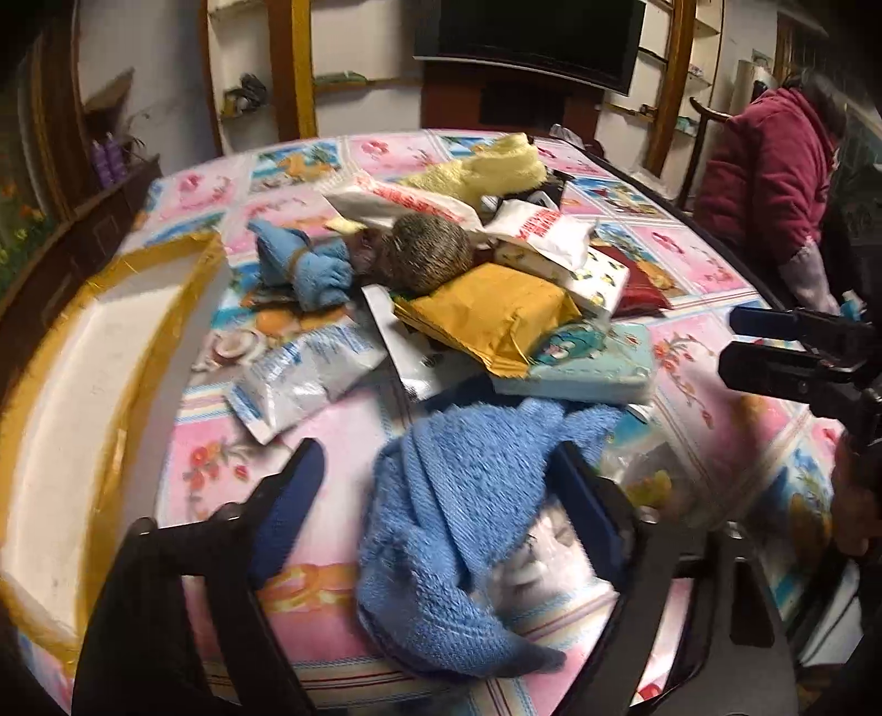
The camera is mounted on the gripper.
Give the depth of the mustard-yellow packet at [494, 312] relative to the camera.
136mm
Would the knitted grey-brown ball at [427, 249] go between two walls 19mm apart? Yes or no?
no
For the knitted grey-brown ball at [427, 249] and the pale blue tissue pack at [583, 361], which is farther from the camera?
the knitted grey-brown ball
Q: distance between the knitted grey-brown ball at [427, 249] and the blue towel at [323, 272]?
70mm
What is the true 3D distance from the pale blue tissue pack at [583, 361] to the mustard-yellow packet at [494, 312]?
41mm
